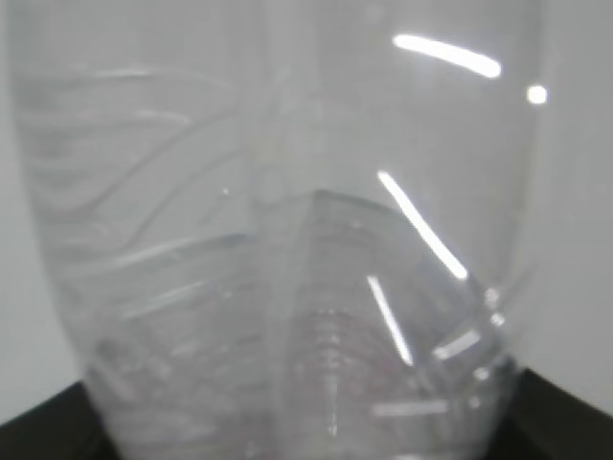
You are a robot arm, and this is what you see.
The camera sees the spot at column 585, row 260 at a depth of 11 in.
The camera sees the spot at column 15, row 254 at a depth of 14 in.
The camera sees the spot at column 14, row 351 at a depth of 14 in.
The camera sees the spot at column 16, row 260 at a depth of 14 in.
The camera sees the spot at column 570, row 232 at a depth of 11 in.
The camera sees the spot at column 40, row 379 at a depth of 14 in.
